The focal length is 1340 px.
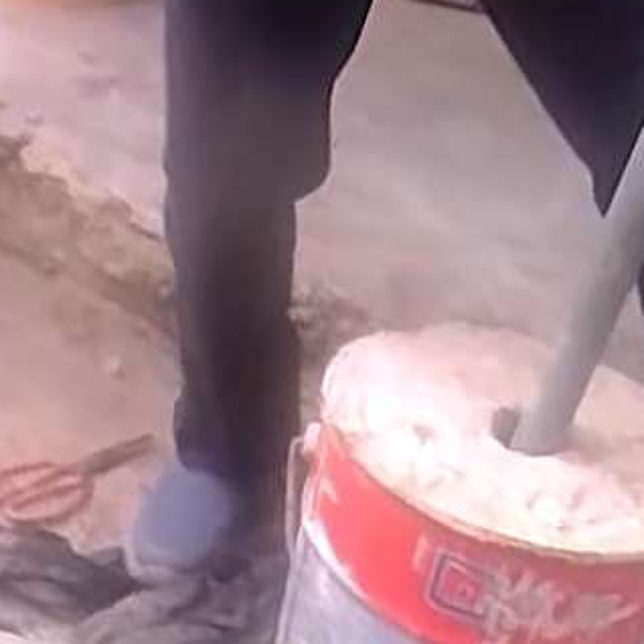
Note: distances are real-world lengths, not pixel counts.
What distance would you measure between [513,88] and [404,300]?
2.064 ft

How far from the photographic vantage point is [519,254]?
158.0 cm

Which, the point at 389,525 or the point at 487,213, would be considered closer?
the point at 389,525

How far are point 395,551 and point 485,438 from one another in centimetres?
10.7

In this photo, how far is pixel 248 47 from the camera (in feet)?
3.81

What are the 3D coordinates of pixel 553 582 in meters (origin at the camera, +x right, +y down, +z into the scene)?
(0.149, 0.168, 0.893)

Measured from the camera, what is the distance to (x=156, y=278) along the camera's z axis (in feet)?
5.63

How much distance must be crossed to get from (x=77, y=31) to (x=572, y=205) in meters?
0.89

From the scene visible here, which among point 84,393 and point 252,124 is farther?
point 84,393

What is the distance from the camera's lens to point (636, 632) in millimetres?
928

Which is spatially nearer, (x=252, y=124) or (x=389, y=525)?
(x=389, y=525)

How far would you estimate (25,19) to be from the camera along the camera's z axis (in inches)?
86.78

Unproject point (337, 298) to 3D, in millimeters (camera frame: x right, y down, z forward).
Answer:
(17, -28, 1587)

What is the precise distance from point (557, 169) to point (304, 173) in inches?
28.19

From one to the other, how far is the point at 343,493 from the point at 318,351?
0.68 metres

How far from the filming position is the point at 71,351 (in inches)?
66.09

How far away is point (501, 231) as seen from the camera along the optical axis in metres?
1.64

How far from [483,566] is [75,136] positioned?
1.15 m

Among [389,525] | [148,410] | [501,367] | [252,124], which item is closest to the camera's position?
[389,525]

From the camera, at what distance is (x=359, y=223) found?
1.69 metres

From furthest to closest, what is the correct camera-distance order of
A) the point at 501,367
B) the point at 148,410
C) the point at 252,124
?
the point at 148,410, the point at 252,124, the point at 501,367

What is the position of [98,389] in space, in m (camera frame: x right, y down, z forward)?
(-0.265, 0.080, 1.589)

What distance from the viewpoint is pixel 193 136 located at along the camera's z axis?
3.876ft
